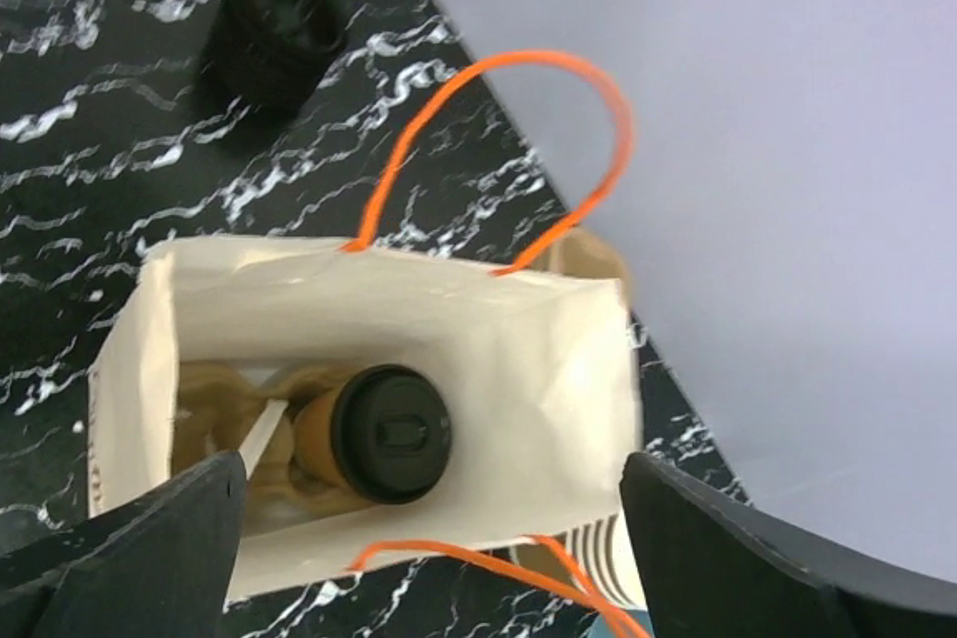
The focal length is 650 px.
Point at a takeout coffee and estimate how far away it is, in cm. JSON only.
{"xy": [375, 433], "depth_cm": 39.4}
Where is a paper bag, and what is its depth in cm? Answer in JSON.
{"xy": [523, 350], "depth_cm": 36.5}
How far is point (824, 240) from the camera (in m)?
0.54
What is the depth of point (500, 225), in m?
0.65
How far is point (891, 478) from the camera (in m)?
0.64
